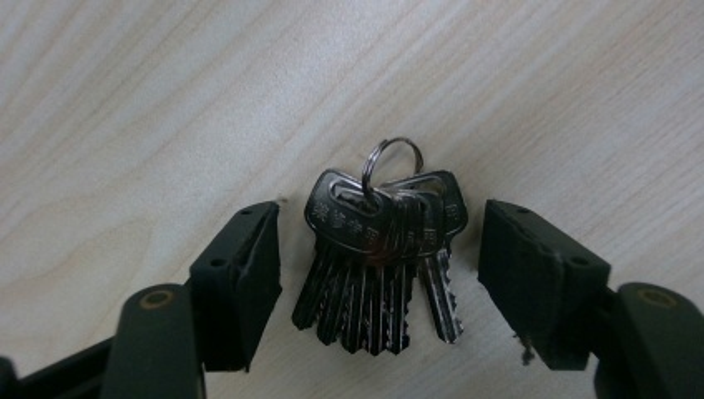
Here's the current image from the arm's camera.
Give me the direct distance from point (429,318) to point (581,25). Use cm. A rough figure will do. Say it as you would aloud.
=> Nine centimetres.
Give me the direct distance from point (653,107) to point (264,133). Use cm. A rough figure will do. Say it as you would aloud.
=> Eleven centimetres.
Give me the direct distance from point (203,34) to point (420,142). Use cm. A rough figure will do. Say it as you would aloud.
=> Seven centimetres.
What distance is point (653,107) from the camera at (cm)? A rough figure will do. Say it as you would aloud.
=> Ten centimetres.
